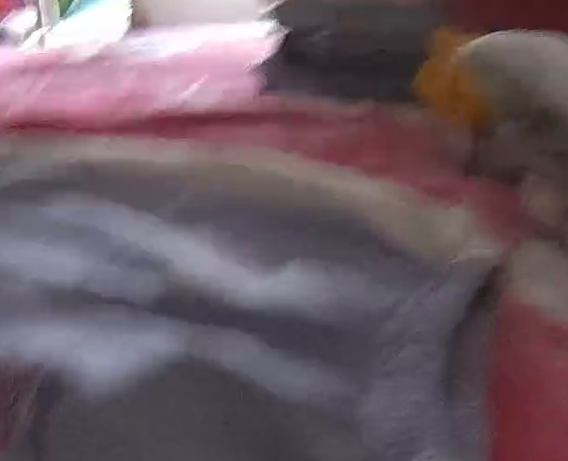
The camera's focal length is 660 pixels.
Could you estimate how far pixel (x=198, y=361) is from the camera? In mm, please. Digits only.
230
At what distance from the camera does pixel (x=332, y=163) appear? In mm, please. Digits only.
446
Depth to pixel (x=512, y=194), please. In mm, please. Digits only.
397
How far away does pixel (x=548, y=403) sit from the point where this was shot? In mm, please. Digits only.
229
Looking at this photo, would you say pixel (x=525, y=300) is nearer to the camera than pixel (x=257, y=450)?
no
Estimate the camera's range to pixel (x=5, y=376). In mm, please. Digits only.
230
